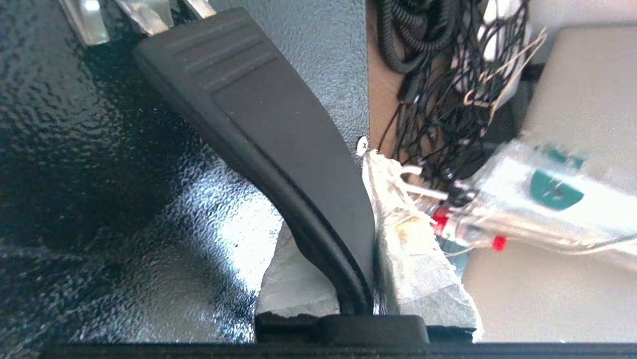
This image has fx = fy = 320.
Prompt: Not the pixel distance, the real one: how far is the point at (x=528, y=209) from the point at (x=592, y=215) in mm? No need to be exact.
Response: 88 millimeters

Prompt: Tell me if the point at (x=517, y=182) is beyond 800 millimeters from the camera. Yes or no?
Response: No

Prompt: Let me check the distance from the point at (x=565, y=198) to the point at (x=602, y=250). (Unit: mm) No need to be exact.
Response: 109 millimeters

Prompt: Can you tell how far the point at (x=575, y=183) is from the camera in mm? No need to be exact.
Response: 515 millimeters

